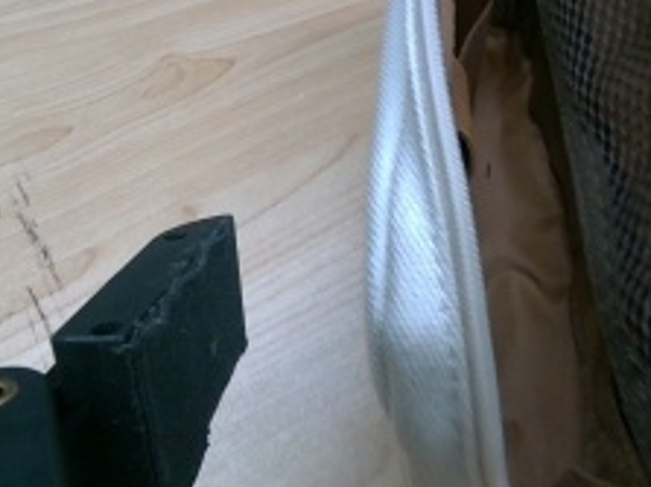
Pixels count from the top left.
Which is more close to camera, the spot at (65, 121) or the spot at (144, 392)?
spot at (144, 392)
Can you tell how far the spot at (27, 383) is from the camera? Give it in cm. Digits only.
7.5
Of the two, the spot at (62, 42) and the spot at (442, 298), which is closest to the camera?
spot at (442, 298)
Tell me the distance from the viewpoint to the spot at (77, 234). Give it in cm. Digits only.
21.7
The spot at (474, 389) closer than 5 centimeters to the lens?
No
